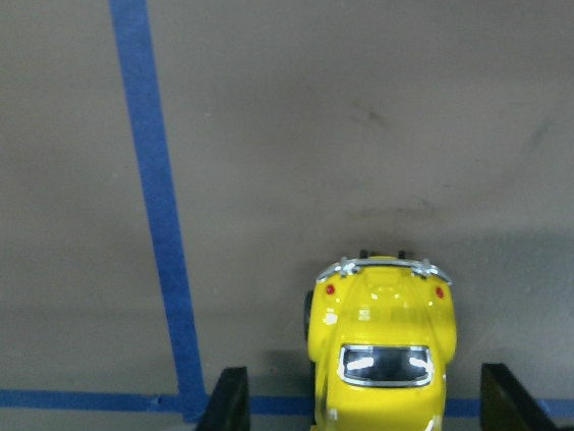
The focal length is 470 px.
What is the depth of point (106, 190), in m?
0.151
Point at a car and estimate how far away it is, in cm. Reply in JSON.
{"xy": [381, 325], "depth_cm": 13.4}
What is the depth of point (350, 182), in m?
0.147
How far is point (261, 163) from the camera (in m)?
0.145
